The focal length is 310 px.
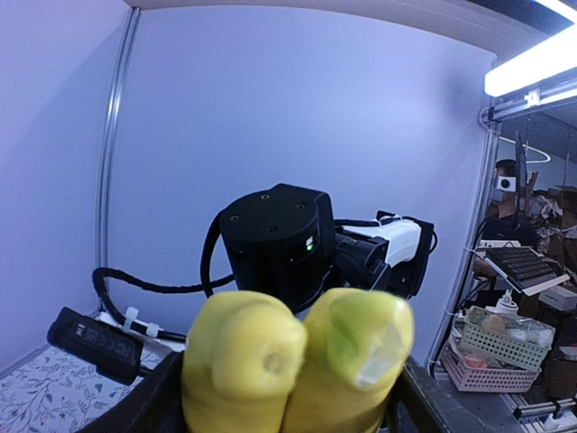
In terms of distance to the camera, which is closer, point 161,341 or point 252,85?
point 161,341

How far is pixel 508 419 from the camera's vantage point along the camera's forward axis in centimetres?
51.5

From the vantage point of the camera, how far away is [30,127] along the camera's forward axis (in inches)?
19.46

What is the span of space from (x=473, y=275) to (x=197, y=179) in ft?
2.545

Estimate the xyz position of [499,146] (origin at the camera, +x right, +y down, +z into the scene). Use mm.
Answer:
(568, -174, 667)

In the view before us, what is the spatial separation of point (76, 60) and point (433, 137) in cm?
91.4

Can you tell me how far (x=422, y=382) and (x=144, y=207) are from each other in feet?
2.796

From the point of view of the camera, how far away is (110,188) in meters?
0.810

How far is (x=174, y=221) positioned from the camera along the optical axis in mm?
794

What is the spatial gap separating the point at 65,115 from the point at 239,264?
2.374 ft

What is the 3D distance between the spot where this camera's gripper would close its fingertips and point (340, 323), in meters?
0.035

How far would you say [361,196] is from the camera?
73.0cm

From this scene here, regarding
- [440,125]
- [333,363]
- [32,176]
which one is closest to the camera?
[333,363]

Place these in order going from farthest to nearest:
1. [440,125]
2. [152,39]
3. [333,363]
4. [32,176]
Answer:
[152,39]
[440,125]
[32,176]
[333,363]

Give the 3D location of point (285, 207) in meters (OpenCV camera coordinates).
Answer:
(0.000, -0.003, 0.178)

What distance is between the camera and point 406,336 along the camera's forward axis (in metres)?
0.069

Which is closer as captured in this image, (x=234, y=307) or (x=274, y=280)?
(x=234, y=307)

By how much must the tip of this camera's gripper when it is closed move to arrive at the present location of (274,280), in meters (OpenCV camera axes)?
(-0.006, -0.016, 0.068)

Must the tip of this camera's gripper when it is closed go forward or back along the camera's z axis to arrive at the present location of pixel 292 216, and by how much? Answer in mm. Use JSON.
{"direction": "forward", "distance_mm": 75}

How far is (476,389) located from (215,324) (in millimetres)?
903

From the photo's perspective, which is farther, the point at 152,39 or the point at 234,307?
the point at 152,39

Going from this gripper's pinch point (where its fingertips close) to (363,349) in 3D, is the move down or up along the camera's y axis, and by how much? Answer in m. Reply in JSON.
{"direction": "up", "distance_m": 0.019}

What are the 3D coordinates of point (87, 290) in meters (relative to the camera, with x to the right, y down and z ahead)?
(-0.597, 0.235, 0.778)

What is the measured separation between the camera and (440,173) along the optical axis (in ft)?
2.292

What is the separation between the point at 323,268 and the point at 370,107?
0.615 meters

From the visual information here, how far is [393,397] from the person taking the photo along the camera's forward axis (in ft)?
0.273

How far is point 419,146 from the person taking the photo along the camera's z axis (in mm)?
697
